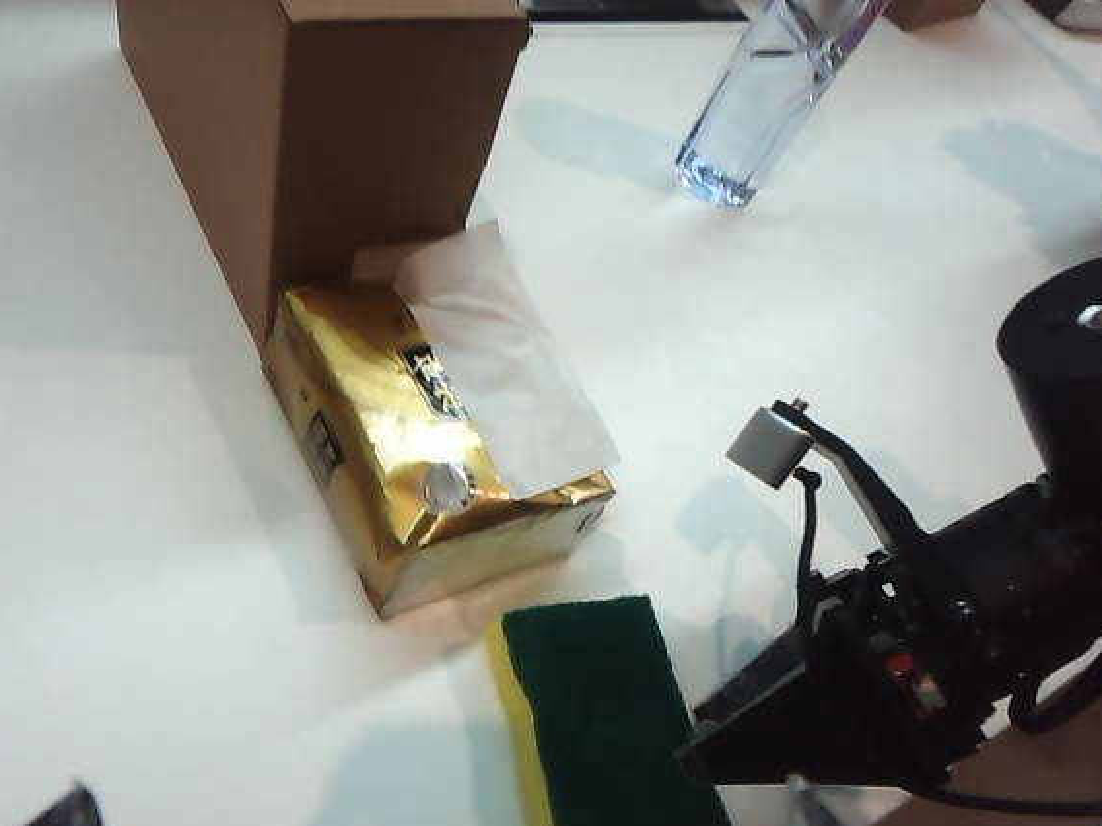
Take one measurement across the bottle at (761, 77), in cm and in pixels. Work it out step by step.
Actual size ≈ 5.7 cm
Opposite edges: (734, 58), (808, 110)
Size in pixels = sqrt((808 - 734)^2 + (110 - 58)^2) = 90 px
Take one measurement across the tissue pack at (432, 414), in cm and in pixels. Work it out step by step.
Actual size ≈ 13.6 cm
Opposite edges: (372, 284), (505, 571)
Size in pixels = sqrt((505 - 372)^2 + (571 - 284)^2) = 316 px
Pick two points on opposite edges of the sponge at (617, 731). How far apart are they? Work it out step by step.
Actual size ≈ 7.0 cm
Opposite edges: (518, 760), (686, 712)
Size in pixels = sqrt((686 - 518)^2 + (760 - 712)^2) = 175 px
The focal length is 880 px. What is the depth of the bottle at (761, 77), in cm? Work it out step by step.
Distance from the camera = focal length * actual size / size in pixels = 880 * 5.7 / 90 = 55.7 cm
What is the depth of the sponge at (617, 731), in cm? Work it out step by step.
Distance from the camera = focal length * actual size / size in pixels = 880 * 7.0 / 175 = 35.2 cm
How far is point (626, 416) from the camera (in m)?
0.469
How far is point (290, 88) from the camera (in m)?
0.296
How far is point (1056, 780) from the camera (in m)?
0.433
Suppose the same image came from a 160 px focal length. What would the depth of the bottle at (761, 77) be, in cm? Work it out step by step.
Distance from the camera = focal length * actual size / size in pixels = 160 * 5.7 / 90 = 10.1 cm
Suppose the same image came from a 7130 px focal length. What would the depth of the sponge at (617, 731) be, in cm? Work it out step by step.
Distance from the camera = focal length * actual size / size in pixels = 7130 * 7.0 / 175 = 285.2 cm
